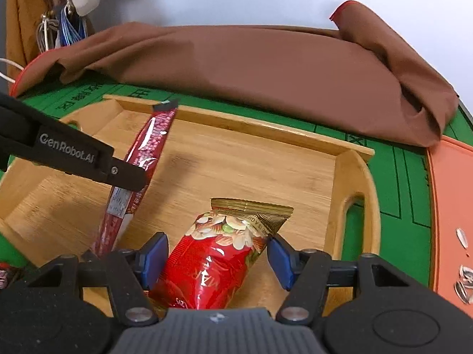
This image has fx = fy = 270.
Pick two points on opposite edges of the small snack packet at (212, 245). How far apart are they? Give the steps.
Real size ≈ 3.6 cm
Edges: (189, 229), (247, 270)
Apparent size = √((247 − 189)² + (270 − 229)²) = 71 px
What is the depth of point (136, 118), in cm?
34.8
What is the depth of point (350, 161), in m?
0.251
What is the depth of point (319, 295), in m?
0.065
